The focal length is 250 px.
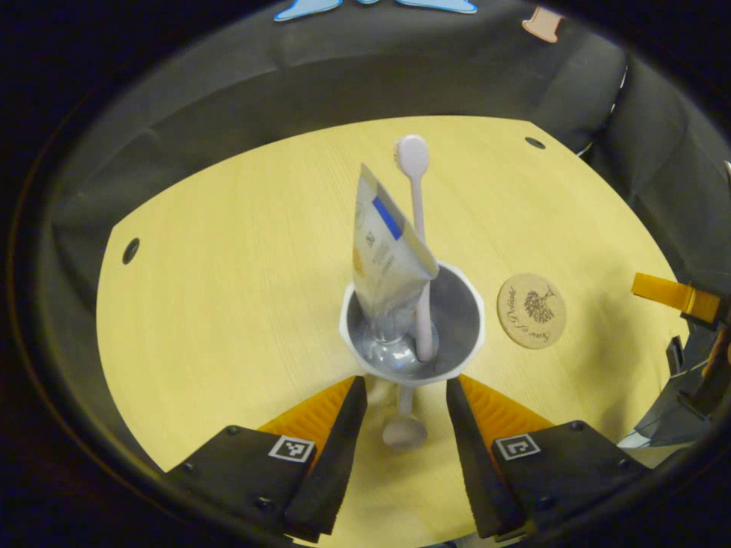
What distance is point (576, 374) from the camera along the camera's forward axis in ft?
0.556

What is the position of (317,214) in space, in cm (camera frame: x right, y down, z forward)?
(-6.5, -8.9, 30.6)

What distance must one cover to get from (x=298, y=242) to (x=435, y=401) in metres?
0.245

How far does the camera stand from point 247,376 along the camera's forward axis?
0.209 m

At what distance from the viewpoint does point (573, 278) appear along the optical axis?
231 mm

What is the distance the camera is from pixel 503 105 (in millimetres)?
434

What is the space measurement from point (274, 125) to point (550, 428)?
2.085ft

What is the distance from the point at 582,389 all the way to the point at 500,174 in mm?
395

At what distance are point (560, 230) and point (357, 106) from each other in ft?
1.637

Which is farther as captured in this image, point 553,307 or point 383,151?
point 383,151

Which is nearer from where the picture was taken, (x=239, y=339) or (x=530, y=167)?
(x=239, y=339)

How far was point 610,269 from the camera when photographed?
9.19 inches

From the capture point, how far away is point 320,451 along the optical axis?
0.069 m

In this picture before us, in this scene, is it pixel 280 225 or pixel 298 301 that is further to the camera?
pixel 280 225

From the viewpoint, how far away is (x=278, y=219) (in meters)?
0.307

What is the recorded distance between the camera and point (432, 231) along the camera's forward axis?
278mm

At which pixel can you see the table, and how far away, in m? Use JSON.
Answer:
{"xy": [222, 305], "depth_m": 0.250}

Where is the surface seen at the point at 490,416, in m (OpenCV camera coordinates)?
(0.055, 0.077, 0.083)
